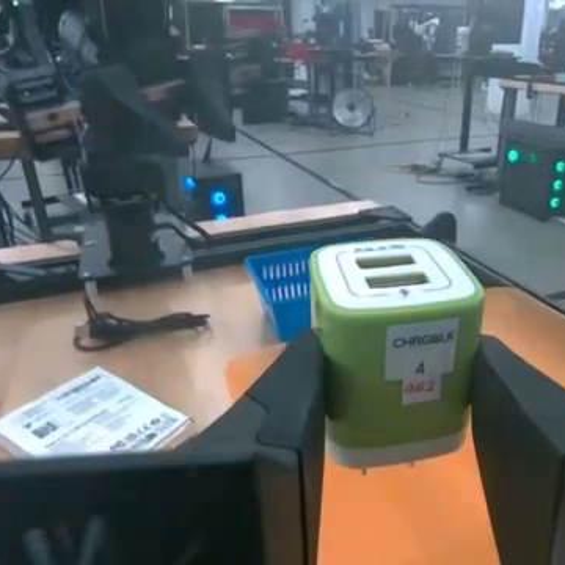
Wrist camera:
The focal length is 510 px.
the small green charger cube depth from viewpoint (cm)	10
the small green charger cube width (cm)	3
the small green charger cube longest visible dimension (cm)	5
